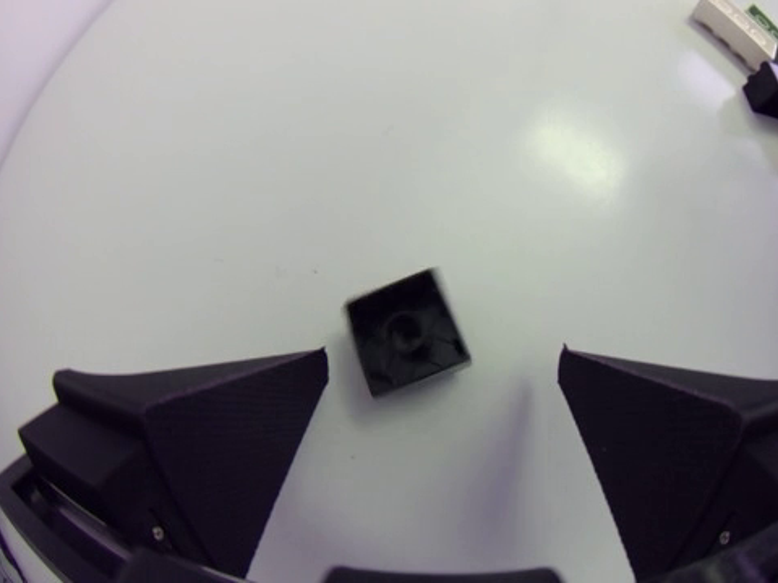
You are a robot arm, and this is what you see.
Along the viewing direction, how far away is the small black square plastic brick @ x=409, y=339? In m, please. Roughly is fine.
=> 0.11 meters
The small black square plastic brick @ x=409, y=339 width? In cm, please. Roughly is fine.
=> 3 centimeters
